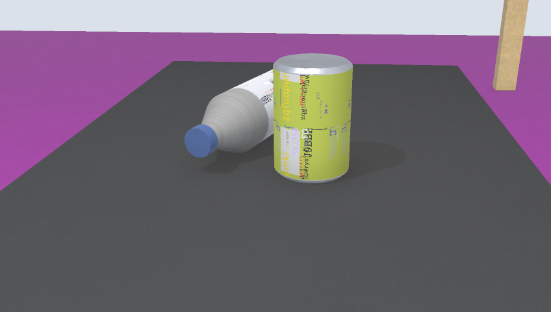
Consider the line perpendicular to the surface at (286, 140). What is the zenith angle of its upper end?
90 deg
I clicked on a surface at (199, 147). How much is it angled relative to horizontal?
90 deg
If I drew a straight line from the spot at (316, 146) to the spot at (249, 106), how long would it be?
10 centimeters
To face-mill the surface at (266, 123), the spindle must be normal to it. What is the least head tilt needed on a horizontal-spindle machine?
1 deg
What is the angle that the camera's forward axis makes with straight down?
68 deg
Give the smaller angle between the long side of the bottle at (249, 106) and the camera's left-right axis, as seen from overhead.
64 deg
